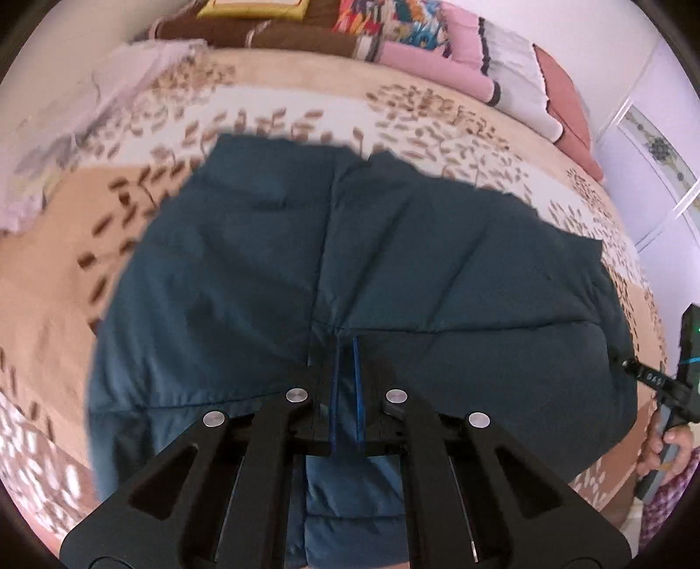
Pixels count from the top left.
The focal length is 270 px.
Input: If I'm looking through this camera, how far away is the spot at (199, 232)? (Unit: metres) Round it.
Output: 0.13
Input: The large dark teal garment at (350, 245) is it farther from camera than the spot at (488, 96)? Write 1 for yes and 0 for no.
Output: 0
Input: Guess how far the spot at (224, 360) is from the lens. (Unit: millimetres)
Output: 103
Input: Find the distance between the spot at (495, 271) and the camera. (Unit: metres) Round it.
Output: 0.16
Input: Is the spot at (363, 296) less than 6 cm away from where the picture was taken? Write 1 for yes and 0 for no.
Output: 0
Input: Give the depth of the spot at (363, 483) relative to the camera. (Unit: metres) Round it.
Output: 0.09
